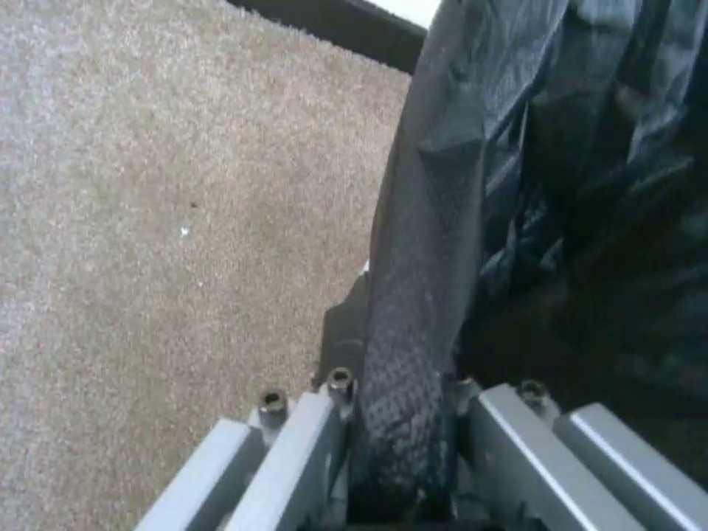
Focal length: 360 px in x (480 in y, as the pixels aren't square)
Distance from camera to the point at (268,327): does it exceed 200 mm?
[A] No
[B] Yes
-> B
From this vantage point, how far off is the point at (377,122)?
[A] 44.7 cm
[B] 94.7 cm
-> A
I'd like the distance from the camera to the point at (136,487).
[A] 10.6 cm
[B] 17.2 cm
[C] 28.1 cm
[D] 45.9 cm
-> C
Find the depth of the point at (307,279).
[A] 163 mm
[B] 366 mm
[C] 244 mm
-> B
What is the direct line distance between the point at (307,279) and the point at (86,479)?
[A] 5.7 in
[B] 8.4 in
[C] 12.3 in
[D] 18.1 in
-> B
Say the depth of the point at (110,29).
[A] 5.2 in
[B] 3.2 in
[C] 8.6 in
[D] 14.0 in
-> D
